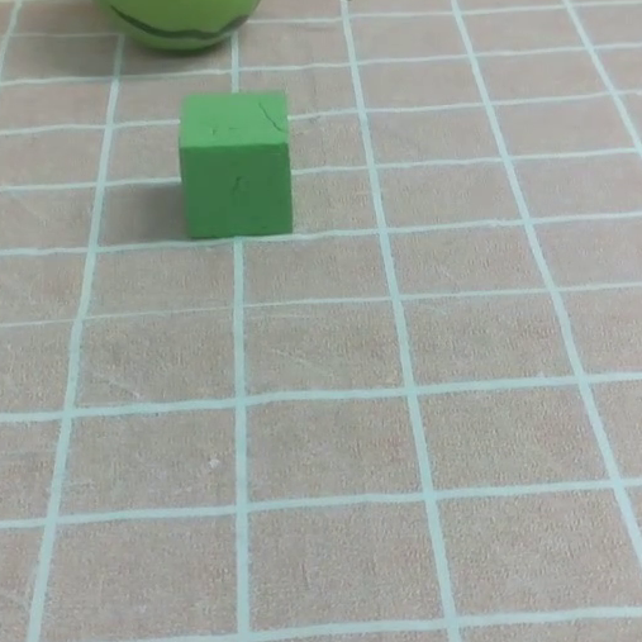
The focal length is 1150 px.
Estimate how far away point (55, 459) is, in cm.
31.3
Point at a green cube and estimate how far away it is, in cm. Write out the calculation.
Position in the image: (236, 163)
Edges: (231, 94), (239, 236)
Apparent size = √((239 − 231)² + (236 − 94)²) = 142 px
Actual size ≈ 4.6 cm
Depth = focal length × actual size / apparent size = 1150 × 4.6 / 142 = 37.3 cm
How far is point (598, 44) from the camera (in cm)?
48.2
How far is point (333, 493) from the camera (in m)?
0.30
